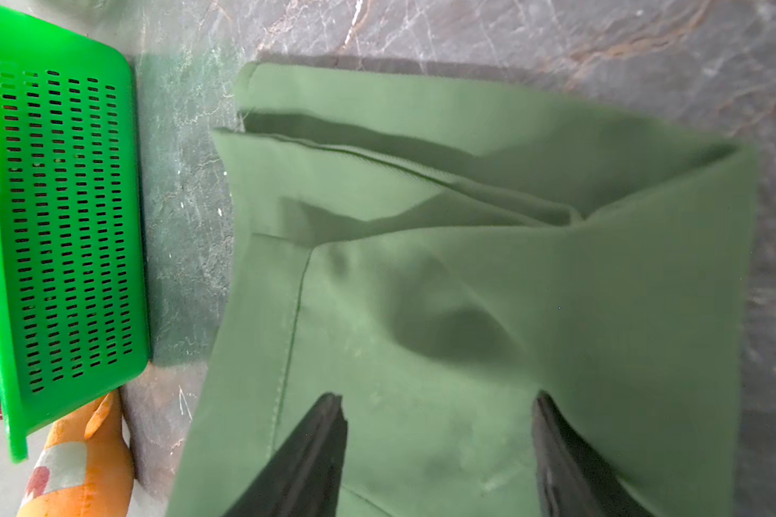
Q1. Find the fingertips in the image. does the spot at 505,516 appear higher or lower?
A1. In the image, the spot at 505,516 appears lower than the fingertips.

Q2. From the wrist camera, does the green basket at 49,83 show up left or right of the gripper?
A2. Going by the photo, left.

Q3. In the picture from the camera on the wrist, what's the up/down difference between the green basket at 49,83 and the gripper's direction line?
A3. Around 44 mm up, I think.

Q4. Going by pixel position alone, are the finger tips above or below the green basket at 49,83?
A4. In the 2D image, the finger tips are below the green basket at 49,83.

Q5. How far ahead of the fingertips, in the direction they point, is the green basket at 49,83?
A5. Something like 224 mm.

